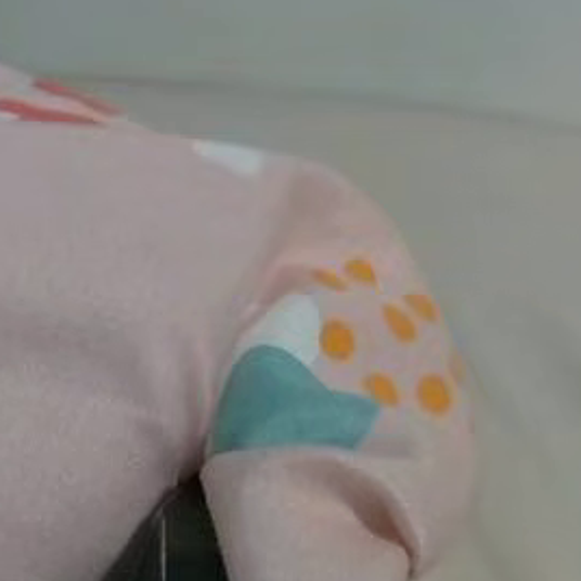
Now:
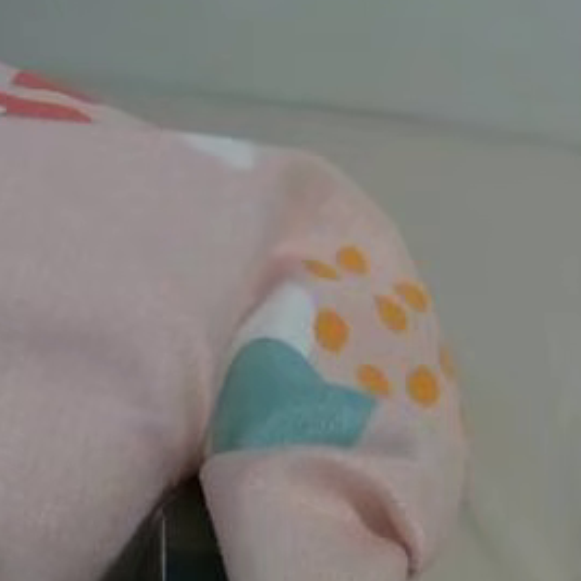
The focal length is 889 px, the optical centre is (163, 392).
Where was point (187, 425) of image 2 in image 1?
moved
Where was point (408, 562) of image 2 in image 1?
on the gripper
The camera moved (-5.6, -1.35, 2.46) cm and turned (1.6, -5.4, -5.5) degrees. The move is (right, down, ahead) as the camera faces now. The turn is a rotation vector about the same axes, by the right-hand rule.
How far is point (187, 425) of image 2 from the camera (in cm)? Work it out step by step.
In image 1: it moved, so can't triangulate
Depth by eye ≈ 10.1 cm
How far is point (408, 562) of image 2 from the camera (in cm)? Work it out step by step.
In image 1: it moves with the camera, so can't triangulate
Depth by eye ≈ 8.7 cm
